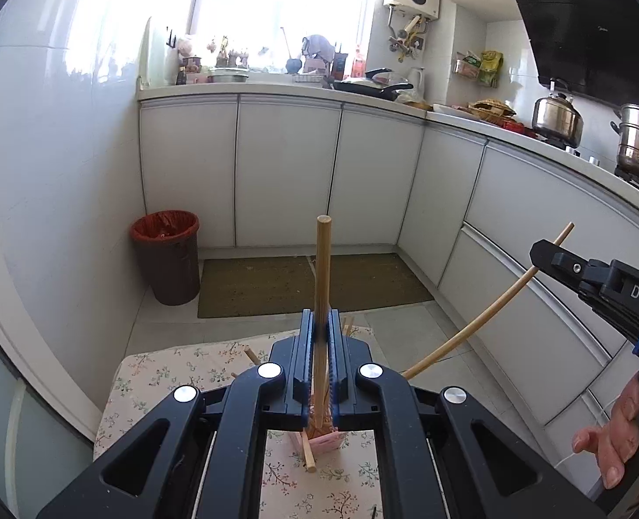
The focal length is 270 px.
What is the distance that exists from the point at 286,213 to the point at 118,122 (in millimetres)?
777

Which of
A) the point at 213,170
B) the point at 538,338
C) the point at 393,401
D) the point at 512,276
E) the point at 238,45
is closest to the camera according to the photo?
the point at 393,401

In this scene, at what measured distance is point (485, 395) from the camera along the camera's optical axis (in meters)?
0.711

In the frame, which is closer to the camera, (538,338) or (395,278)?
(538,338)

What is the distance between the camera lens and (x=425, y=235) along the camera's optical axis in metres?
1.140

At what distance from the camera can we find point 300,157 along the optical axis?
1014 mm

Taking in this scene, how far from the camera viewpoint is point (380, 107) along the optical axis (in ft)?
3.131

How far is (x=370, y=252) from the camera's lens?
140.2 cm

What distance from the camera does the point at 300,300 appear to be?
105.7 cm

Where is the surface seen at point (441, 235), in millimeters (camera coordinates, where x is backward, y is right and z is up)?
(-1031, 503, 96)

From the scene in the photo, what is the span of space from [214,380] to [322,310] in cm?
42.1

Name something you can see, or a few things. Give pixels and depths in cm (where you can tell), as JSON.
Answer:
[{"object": "red-lined bin", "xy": [167, 255], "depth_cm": 79.8}, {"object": "chopstick", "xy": [322, 264]}]

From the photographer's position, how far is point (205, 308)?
0.936 meters

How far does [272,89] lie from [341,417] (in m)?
1.024

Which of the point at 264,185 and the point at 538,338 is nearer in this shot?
the point at 538,338

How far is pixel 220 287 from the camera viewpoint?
1.053 meters

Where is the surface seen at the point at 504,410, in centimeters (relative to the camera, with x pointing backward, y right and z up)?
(-64.8, 62.3, -51.9)

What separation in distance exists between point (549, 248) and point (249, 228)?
1.113 m
